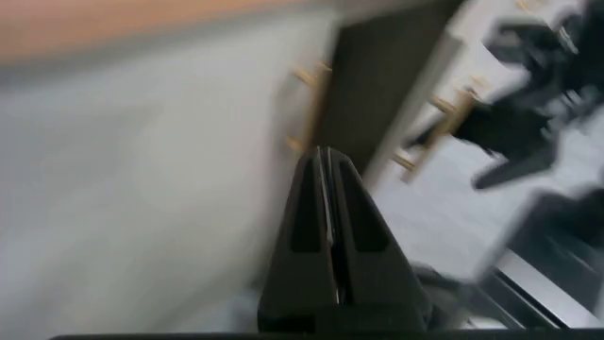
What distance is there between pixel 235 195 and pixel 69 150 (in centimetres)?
22.3

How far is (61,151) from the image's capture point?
0.166 m

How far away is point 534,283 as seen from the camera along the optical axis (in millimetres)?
447

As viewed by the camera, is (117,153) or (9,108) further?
(117,153)

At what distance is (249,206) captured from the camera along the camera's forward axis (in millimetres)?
436

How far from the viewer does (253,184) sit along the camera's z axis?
0.398 m

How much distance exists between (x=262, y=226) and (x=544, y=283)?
0.443m

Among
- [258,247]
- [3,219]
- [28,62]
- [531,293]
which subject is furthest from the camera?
[258,247]

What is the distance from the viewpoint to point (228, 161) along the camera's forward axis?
315mm

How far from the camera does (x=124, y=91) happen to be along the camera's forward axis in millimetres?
171

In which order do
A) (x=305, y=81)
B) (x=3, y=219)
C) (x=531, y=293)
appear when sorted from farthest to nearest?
(x=531, y=293) → (x=305, y=81) → (x=3, y=219)

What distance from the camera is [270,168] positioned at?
40.0cm

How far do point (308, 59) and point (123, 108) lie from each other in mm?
178

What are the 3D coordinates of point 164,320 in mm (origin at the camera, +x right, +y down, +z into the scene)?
(-240, 258, 535)

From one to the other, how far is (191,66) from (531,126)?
1.094 feet

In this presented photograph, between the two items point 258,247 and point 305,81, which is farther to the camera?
point 258,247

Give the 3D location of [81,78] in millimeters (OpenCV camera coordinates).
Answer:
(-107, -46, 148)

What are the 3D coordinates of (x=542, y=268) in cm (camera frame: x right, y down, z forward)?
(37.2, 14.6, 46.6)

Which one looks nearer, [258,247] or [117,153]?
[117,153]

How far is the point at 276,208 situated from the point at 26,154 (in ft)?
1.297

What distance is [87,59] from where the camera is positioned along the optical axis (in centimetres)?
14.5

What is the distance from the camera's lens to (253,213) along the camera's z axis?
468 millimetres

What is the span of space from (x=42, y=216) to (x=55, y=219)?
0.034 feet
